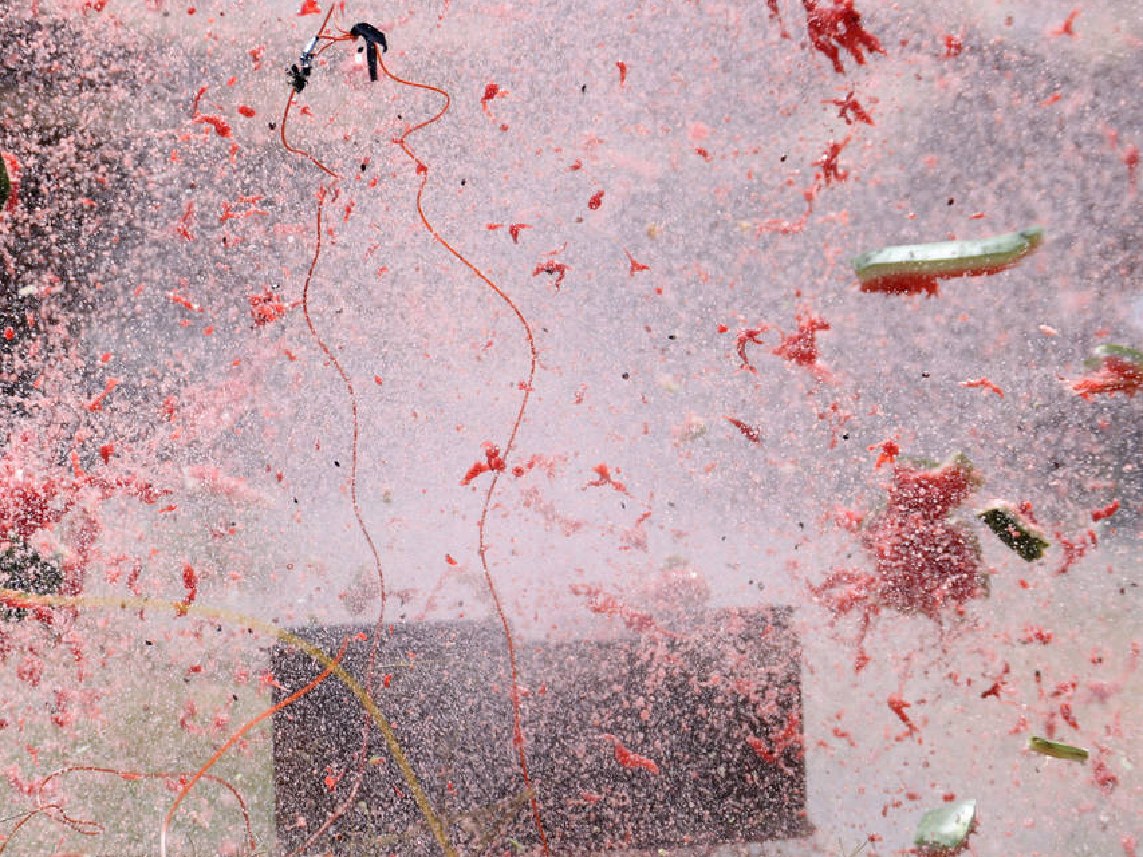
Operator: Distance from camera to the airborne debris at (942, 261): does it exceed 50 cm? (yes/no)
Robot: Yes
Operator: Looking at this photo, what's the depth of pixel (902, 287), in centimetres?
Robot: 99.4 cm
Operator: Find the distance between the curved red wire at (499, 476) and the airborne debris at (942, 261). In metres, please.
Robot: 0.440 m
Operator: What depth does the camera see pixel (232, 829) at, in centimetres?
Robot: 97.7 cm
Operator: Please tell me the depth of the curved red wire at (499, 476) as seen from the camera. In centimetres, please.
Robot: 100.9 cm
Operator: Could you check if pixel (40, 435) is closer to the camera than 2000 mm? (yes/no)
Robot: Yes
